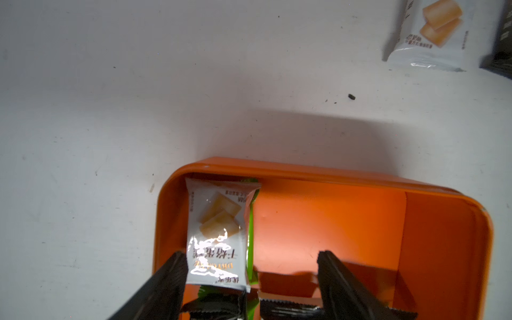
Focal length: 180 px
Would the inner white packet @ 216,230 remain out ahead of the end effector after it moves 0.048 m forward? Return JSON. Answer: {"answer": false}
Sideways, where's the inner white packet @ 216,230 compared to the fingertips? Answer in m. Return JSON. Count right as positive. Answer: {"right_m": -0.026}
